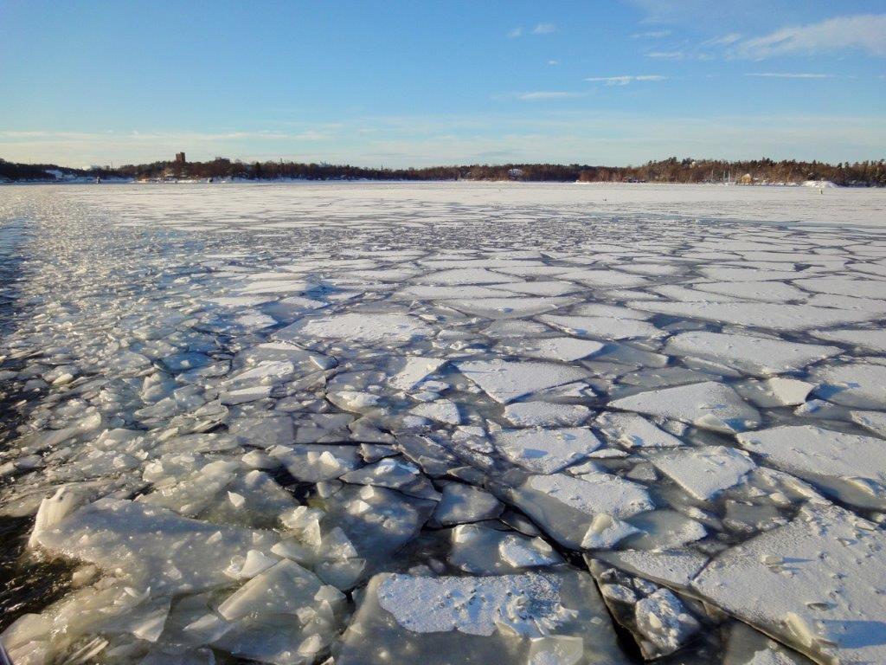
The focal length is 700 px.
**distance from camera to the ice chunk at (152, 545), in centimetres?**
Depth: 476.4 cm.

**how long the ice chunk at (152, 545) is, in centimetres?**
160.0 cm, roughly.

